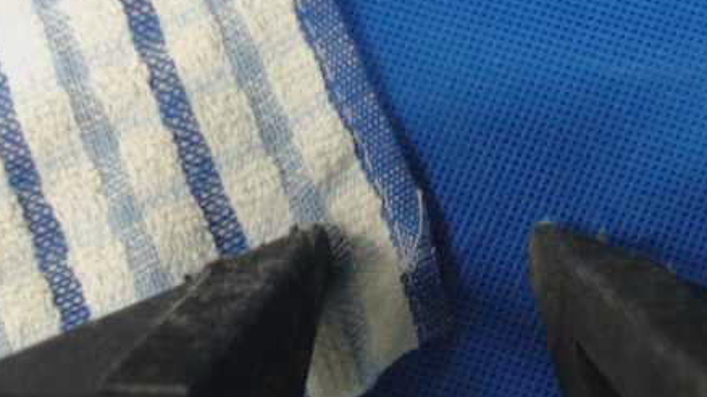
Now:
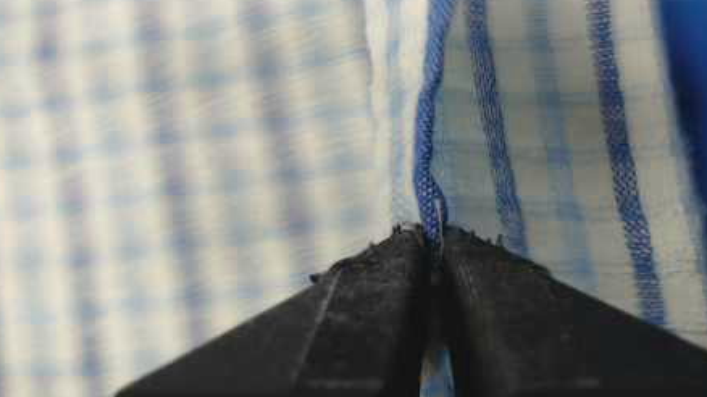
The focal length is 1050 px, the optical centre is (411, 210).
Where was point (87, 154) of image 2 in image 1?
out of view
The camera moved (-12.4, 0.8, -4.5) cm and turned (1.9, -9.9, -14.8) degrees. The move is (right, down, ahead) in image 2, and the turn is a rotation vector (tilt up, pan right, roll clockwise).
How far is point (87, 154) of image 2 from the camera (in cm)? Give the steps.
Same point in image 1: out of view, so can't triangulate
Depth ≈ 24.8 cm
